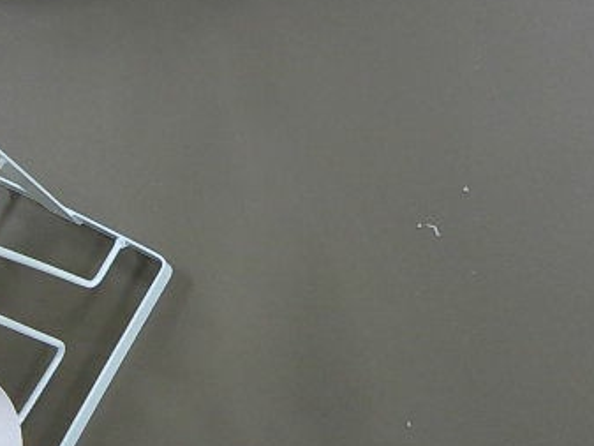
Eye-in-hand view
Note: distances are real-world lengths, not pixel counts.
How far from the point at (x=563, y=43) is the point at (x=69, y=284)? 276 mm
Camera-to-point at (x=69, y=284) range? 399 mm
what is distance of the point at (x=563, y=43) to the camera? 419 mm
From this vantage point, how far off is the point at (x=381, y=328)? 381 mm
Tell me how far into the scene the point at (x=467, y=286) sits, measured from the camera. 384 mm
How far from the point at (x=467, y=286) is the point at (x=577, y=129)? 98 mm
